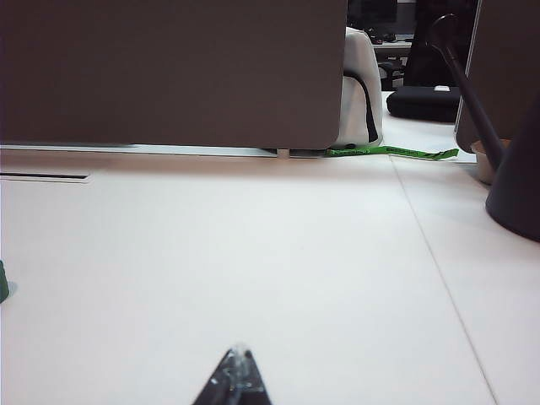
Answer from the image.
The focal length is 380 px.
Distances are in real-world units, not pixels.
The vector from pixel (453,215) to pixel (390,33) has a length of 4672 millimeters.
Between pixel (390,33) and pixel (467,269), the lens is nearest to pixel (467,269).
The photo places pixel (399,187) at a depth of 605 millimeters.
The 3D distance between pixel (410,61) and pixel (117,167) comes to 3088 millimeters.
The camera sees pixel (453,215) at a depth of 521 millimeters.
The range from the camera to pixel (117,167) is 697 millimeters.
